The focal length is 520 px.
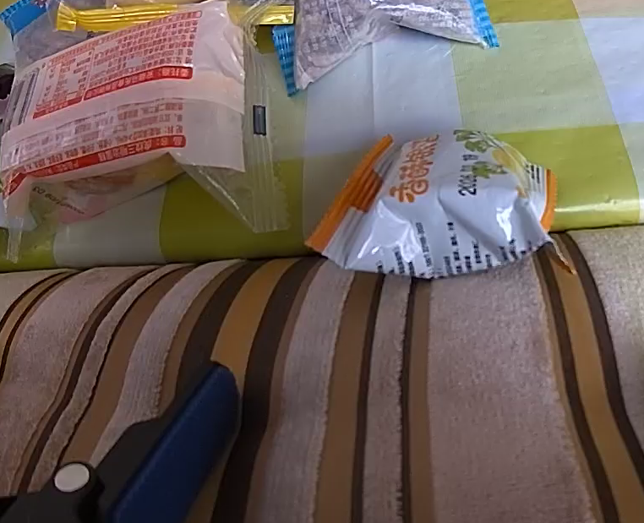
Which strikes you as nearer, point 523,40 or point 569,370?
point 569,370

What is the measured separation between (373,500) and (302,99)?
0.497ft

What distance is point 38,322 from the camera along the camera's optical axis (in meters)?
0.15

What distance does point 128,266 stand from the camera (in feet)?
0.64

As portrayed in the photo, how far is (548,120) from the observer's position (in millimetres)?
166

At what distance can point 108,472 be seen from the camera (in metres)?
0.08

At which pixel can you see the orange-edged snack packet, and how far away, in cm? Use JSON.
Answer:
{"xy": [435, 204], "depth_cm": 12.2}

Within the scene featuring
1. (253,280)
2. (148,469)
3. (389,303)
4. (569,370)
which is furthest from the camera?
(253,280)

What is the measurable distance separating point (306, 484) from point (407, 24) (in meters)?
0.16

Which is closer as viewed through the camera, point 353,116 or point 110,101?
point 110,101

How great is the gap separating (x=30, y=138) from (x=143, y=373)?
9.2cm

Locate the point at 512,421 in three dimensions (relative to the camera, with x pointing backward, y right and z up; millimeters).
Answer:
(-97, 37, -33)

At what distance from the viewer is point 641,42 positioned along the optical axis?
16.8 centimetres

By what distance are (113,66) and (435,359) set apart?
0.424 feet

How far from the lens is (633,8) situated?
175mm

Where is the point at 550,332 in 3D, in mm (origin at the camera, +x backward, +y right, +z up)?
(-112, 52, -17)

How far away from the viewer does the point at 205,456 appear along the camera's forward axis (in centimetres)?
9.8

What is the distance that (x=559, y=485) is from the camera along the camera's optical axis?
0.08m
